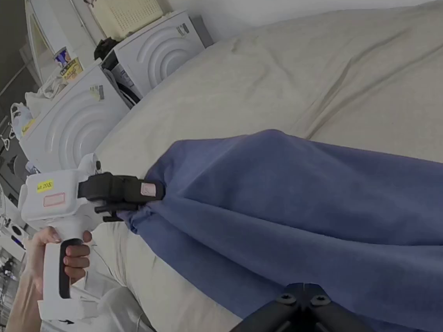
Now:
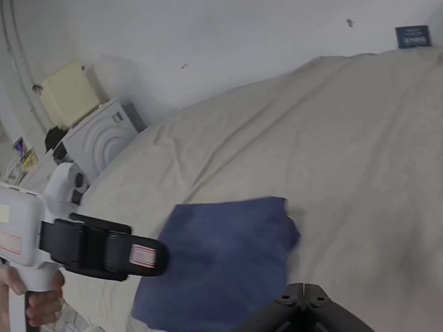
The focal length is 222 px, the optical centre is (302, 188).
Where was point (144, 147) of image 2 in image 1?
[217, 56]
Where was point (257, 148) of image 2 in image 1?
[421, 73]
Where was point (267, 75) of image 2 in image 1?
[375, 6]
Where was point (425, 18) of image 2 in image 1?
out of view
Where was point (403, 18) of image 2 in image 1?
out of view
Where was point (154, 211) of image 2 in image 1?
[243, 130]
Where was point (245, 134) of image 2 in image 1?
[390, 52]
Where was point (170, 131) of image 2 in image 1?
[255, 42]
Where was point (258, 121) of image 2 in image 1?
[402, 43]
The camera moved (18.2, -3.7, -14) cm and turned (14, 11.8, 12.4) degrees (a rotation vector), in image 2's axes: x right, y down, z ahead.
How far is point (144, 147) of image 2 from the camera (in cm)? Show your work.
In image 1: (217, 56)
Lens distortion: too large to triangulate
Estimated depth: about 86.0 cm
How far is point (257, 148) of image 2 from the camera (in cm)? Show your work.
In image 1: (421, 73)
Lens distortion: too large to triangulate
Estimated depth: about 47.6 cm
